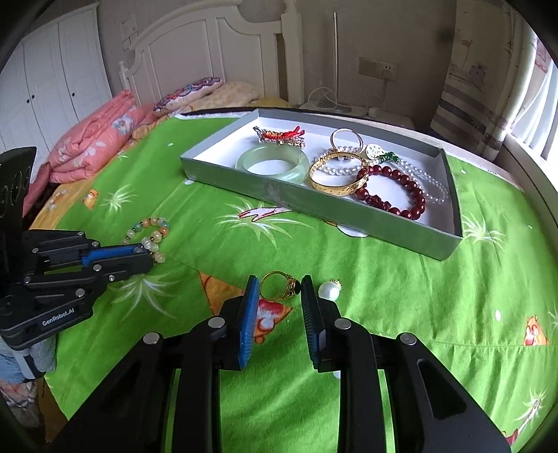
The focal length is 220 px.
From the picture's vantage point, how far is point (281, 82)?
2.865 ft

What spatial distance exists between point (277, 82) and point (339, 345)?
112.2 cm

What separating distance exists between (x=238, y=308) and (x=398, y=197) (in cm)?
18.6

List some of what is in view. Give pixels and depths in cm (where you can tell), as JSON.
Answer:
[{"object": "white pearl earring", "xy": [328, 289], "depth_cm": 13.0}, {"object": "grey tray", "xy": [314, 199], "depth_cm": 16.9}, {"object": "dark stone", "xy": [279, 286], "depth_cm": 14.4}, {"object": "jade bangle", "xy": [272, 164]}]

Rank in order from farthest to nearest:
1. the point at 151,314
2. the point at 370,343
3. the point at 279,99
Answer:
the point at 279,99
the point at 151,314
the point at 370,343

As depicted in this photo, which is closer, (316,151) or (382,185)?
(382,185)

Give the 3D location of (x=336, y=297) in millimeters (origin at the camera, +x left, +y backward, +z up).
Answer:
(-35, -130, -43)

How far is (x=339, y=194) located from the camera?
19.0 centimetres

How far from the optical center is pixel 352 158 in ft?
0.76

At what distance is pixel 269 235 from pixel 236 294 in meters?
0.06

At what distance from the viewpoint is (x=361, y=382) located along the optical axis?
0.05 m

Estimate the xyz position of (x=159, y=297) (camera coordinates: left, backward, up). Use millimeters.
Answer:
(94, -142, -51)

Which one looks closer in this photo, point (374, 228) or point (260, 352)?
point (260, 352)

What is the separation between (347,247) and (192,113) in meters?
0.51

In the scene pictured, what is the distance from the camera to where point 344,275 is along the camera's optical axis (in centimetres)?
14.6

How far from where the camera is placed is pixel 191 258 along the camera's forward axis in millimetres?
165

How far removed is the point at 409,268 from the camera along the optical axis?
0.14 metres

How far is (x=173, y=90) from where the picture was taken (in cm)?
109.6
